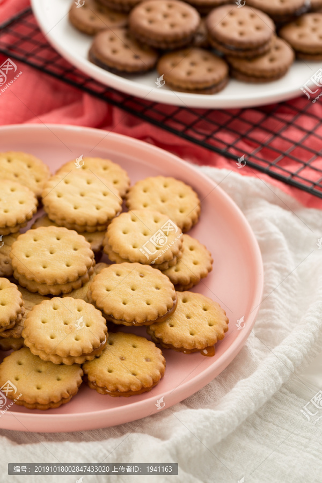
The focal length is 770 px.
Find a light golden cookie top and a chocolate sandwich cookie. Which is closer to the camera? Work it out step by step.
Light golden cookie top: at (132, 293), depth ≈ 38.1 cm
Chocolate sandwich cookie: at (194, 71), depth ≈ 49.8 cm
Compare the depths: 38.1 < 49.8
Closer to the camera: light golden cookie top
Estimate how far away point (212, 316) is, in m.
0.388
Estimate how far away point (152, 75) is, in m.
0.510
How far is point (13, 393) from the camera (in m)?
0.351
